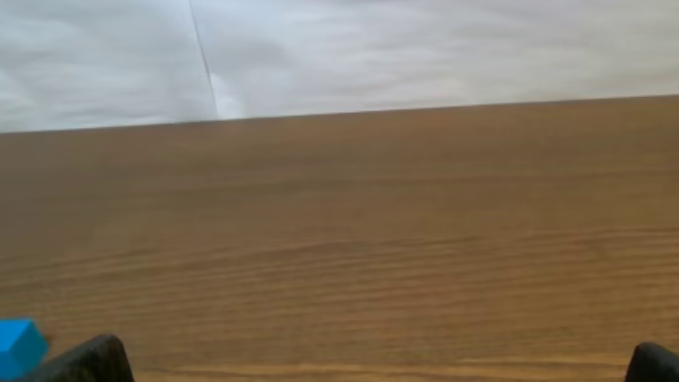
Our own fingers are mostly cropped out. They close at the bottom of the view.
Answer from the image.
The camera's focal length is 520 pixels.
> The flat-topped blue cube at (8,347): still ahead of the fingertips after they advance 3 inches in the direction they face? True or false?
True
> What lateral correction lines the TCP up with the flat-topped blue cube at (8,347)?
Something like 231 millimeters left.
